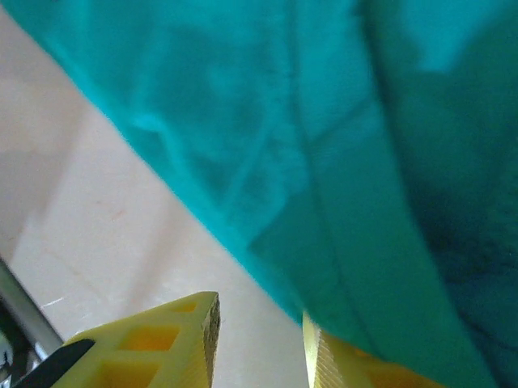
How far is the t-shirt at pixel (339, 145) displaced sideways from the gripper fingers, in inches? 0.7 in right.
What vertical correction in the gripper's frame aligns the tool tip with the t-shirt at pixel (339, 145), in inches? 1.9 in up.
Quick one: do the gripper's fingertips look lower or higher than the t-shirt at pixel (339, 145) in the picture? Lower.
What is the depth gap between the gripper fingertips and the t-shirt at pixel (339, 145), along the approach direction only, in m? ~0.006 m.
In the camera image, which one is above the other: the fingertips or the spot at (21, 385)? The fingertips.
